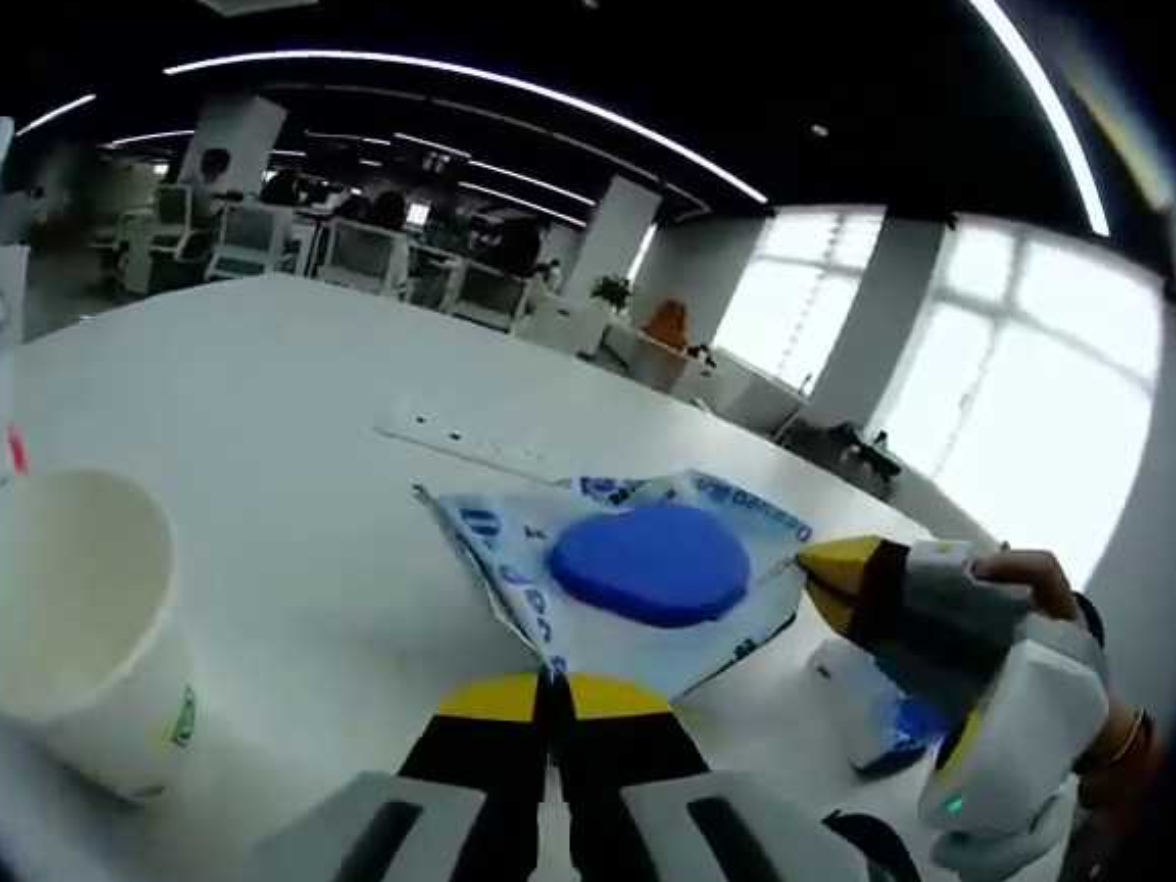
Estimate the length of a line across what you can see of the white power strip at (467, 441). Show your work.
Physical size: about 16.5 cm
Edge pixels: (388, 416), (563, 471)
Size in the image = sqrt((563 - 388)^2 + (471 - 416)^2) = 183 px
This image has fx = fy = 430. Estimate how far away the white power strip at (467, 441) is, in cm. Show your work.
Distance from the camera = focal length * physical size / size in the image = 430 * 16.5 / 183 = 38.8 cm
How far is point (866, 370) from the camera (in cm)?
232.0
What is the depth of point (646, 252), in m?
6.119
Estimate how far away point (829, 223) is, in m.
2.927
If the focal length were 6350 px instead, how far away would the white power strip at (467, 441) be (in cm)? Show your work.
Distance from the camera = focal length * physical size / size in the image = 6350 * 16.5 / 183 = 572.5 cm
